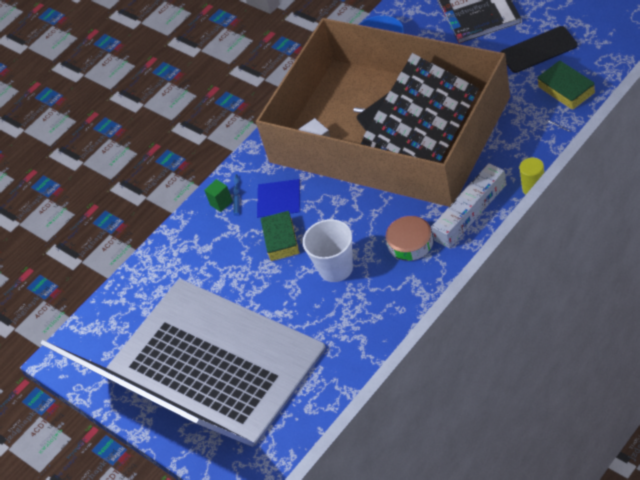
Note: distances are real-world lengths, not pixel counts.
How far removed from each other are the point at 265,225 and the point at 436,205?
327 mm

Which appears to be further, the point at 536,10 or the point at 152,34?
the point at 152,34

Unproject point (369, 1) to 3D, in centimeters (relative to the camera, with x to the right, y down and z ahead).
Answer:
(15.0, -72.3, 429.5)

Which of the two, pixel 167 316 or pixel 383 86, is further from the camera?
pixel 383 86

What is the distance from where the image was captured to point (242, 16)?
436.3cm

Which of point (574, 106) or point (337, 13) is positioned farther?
point (337, 13)

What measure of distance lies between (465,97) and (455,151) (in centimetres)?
18.6

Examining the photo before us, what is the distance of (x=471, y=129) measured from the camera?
2667 mm

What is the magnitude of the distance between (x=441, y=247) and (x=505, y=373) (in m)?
0.28

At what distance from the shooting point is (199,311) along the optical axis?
2.62m

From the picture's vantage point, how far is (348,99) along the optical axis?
290.4 cm

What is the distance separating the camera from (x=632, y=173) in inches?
100.88

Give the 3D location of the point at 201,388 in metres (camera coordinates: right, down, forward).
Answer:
(-0.210, 0.263, 2.512)

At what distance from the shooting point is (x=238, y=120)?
4.08 m

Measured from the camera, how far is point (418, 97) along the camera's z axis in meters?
2.74

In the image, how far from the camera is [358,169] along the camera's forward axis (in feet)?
8.92

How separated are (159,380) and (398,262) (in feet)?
1.60
